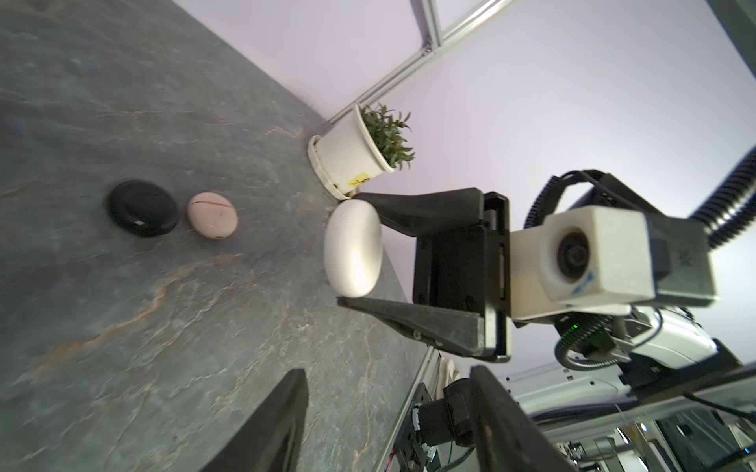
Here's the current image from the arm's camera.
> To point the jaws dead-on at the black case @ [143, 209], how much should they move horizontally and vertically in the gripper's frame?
left by 19.8 cm, then up by 0.5 cm
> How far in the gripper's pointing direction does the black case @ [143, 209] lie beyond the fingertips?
14.7 cm
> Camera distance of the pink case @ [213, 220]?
27.7 cm
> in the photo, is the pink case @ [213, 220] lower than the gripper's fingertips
no
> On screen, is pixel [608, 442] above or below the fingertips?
below
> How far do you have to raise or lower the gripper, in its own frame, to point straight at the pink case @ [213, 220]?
down by 2.6 cm
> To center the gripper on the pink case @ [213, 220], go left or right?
left
